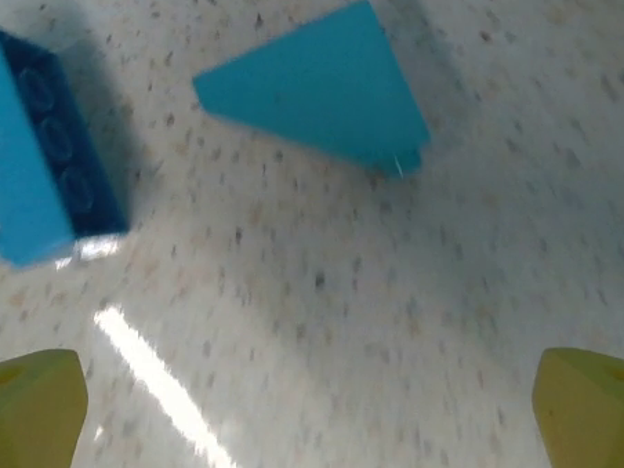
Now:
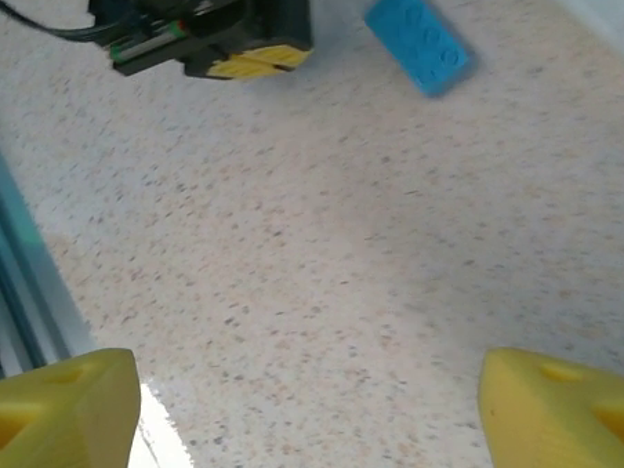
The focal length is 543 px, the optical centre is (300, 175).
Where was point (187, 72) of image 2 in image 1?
out of view
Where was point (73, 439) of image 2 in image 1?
on the gripper
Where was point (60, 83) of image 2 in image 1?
out of view
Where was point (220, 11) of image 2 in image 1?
out of view
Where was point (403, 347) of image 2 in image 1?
out of view
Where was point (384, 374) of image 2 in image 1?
out of view
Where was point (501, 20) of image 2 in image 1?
out of view
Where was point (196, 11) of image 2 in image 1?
out of view
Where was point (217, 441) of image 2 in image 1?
out of view
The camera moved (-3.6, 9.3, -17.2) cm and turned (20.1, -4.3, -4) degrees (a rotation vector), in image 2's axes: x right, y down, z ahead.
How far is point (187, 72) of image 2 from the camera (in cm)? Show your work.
In image 1: out of view, so can't triangulate
Estimated depth ≈ 25.9 cm
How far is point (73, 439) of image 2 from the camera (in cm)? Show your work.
In image 1: it moves with the camera, so can't triangulate
Estimated depth ≈ 6.9 cm
